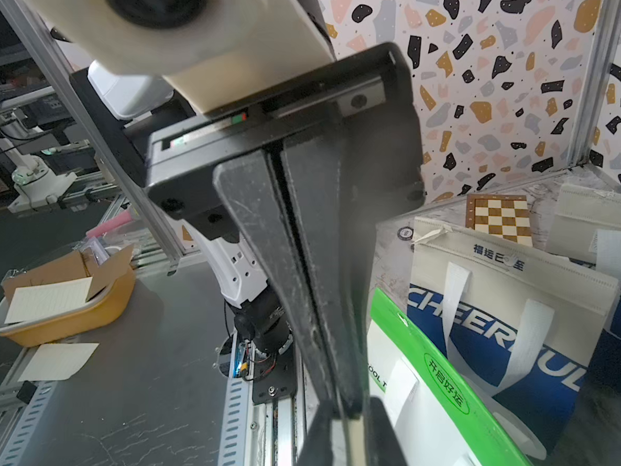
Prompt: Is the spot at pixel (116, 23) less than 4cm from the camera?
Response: Nope.

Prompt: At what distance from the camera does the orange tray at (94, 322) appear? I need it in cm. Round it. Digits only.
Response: 77

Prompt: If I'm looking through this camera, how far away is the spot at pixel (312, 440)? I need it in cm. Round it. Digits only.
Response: 8

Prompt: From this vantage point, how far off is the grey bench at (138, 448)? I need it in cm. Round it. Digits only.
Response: 58

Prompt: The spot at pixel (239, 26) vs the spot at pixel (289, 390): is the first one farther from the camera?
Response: Nope.

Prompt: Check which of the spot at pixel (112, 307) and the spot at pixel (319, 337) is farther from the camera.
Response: spot at pixel (112, 307)

